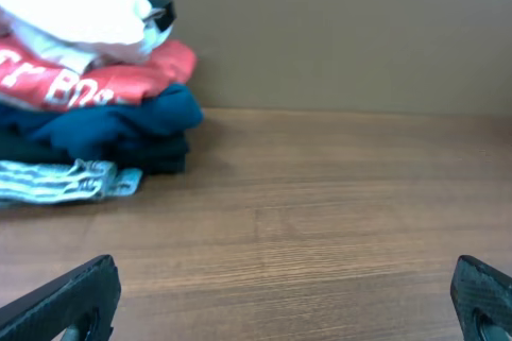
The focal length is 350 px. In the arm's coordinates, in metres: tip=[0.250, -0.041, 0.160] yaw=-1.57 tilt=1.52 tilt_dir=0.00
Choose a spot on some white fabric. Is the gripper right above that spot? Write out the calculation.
White fabric: pixel (73, 16)
Where the gripper would land: below the image
Error right in the image ≈ -0.210 m
Error up in the image ≈ 0.280 m
Image right, in the arm's axes = (cos(yaw), sin(yaw)) = (cos(-1.57), sin(-1.57)) = (0.001, -1.000)
Image up, in the arm's axes = (-sin(yaw), cos(yaw)) = (1.000, 0.001)
Move = error right × image right + error up × image up = -0.210 × (0.001, -1.000) + 0.280 × (1.000, 0.001) = (0.280, 0.210) m
Goal = tip + move = (0.250, -0.041) + (0.280, 0.210) = (0.530, 0.169) m
Length of the move = √(0.280² + 0.210²) = 0.350 m
Lined up (within 0.02 m)? 0.350 ≥ 0.02, so no
